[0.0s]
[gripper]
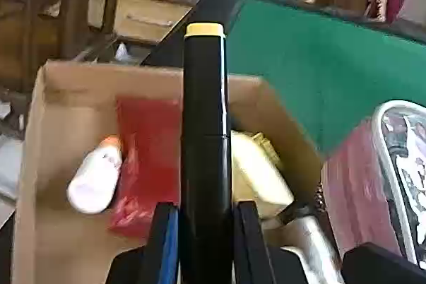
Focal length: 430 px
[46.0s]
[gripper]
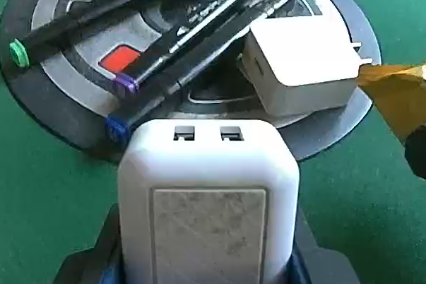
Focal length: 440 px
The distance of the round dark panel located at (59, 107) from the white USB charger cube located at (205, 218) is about 131 millimeters.
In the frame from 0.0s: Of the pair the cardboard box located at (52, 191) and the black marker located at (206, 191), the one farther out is the cardboard box.
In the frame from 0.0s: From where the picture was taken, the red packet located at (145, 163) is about 285 millimeters away.
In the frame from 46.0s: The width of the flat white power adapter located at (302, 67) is 57 millimeters.
